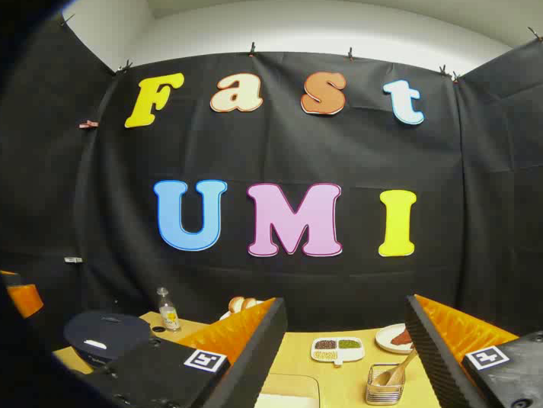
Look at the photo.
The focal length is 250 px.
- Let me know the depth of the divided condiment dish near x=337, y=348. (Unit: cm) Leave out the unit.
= 60.6
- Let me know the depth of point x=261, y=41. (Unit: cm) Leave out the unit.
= 107.6
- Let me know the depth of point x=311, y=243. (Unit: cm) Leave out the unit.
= 89.7
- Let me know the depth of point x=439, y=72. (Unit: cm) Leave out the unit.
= 101.6
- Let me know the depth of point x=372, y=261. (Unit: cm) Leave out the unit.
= 88.3
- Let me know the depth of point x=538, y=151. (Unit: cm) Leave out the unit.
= 48.6
